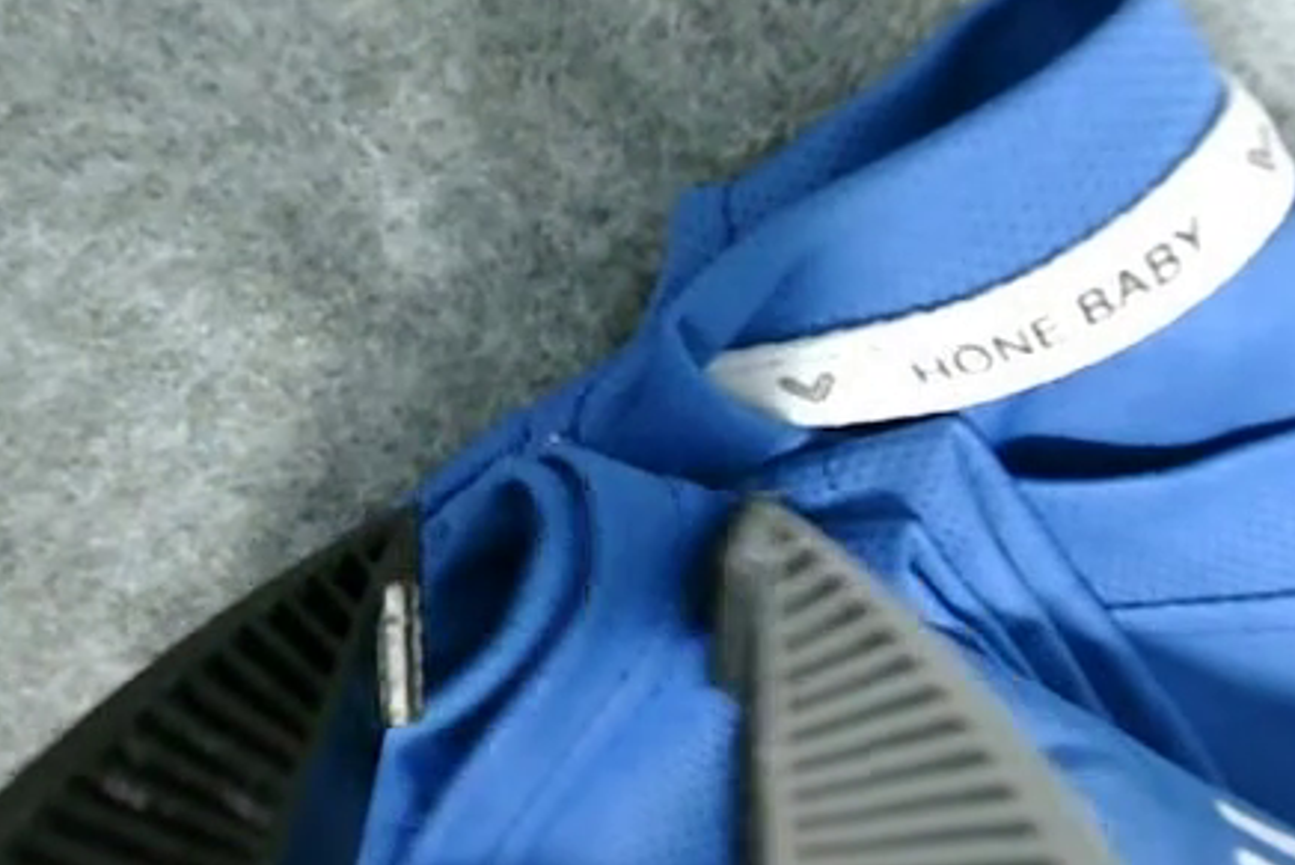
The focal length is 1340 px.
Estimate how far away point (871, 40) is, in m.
0.140
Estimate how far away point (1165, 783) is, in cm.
13.0
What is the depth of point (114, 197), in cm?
14.0
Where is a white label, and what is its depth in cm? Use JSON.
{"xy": [1023, 334], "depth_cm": 11.4}
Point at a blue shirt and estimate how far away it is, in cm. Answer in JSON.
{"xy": [1085, 613], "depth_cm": 13.1}
